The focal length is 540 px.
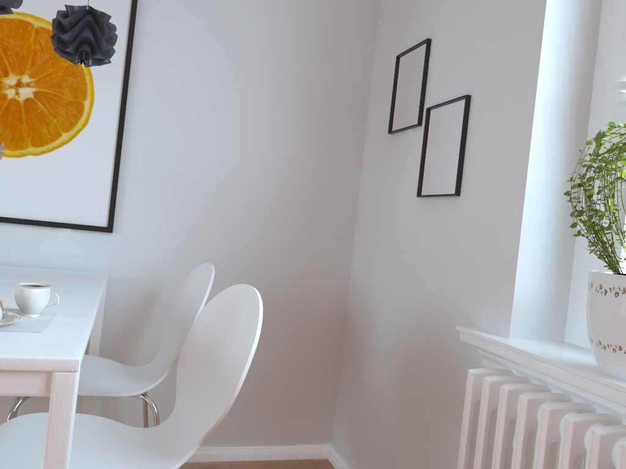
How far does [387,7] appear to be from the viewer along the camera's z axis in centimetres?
239

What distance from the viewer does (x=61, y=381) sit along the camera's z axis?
93 cm

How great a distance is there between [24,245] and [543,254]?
1822mm

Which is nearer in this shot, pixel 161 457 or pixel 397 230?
pixel 161 457

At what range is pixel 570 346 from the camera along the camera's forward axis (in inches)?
55.6

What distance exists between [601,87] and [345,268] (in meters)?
1.31

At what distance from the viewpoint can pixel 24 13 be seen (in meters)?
2.04

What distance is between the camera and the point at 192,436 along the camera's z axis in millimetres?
1321

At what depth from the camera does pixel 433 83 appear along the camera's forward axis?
195 cm

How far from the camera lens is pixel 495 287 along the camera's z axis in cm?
151

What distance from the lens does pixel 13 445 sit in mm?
1264

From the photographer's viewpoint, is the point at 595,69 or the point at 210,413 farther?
the point at 595,69

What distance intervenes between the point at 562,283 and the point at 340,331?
1175 millimetres

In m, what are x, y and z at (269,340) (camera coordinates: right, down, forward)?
(-0.12, 0.49, 2.39)

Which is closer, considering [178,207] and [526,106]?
[526,106]

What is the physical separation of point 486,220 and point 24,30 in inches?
70.9

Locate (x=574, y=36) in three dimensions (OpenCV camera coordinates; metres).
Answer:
(0.75, -0.52, 1.47)

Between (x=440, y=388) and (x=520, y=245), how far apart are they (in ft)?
1.82

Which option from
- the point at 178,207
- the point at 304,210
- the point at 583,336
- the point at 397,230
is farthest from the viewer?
the point at 304,210

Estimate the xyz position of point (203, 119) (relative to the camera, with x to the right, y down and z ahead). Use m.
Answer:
(-0.39, -0.46, 2.27)

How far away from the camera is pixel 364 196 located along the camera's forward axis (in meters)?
2.43

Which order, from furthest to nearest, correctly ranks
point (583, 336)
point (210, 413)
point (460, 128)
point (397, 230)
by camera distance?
point (397, 230), point (460, 128), point (583, 336), point (210, 413)

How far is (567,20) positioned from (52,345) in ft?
4.87
